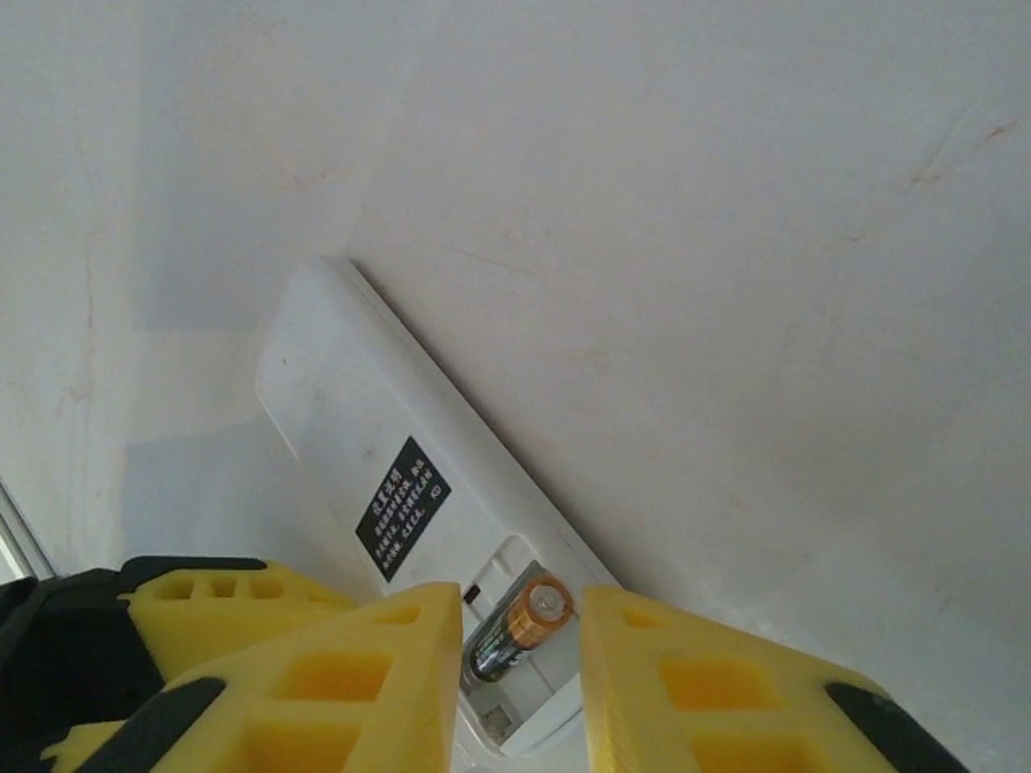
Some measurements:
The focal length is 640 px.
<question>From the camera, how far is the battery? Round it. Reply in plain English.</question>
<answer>Somewhere near 5 inches.</answer>
